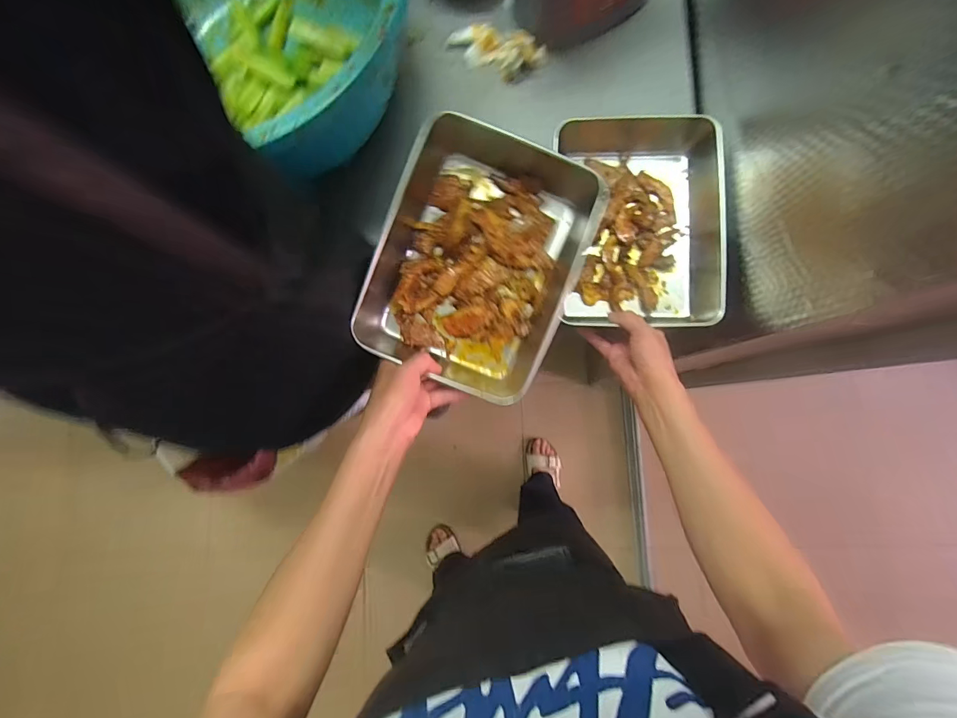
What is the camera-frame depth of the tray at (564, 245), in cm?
45.5
